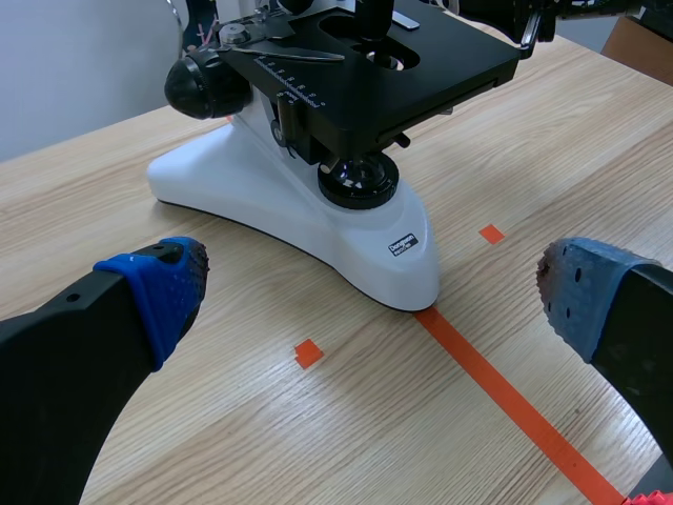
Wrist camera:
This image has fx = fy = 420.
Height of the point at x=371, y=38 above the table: 7.2 inches
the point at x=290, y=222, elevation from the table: 1.8 inches
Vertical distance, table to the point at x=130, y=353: 8.7 inches
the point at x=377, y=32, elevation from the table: 7.4 inches
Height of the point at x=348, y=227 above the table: 2.6 inches
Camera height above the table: 11.9 inches
